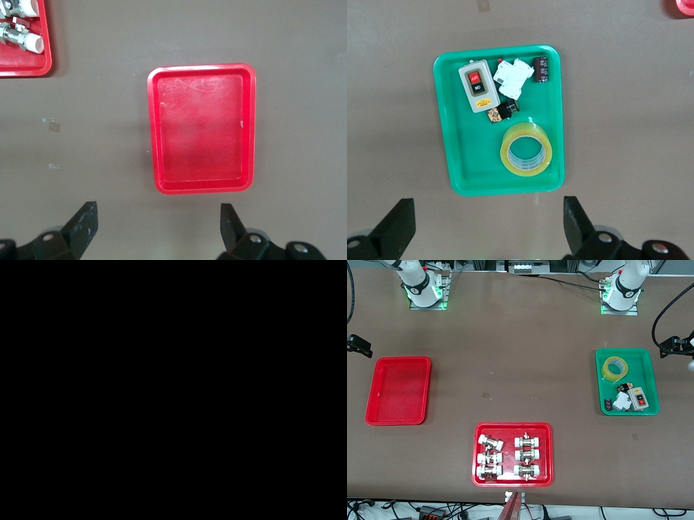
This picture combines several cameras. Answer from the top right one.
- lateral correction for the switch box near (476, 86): left
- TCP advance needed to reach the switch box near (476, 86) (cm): 34.7
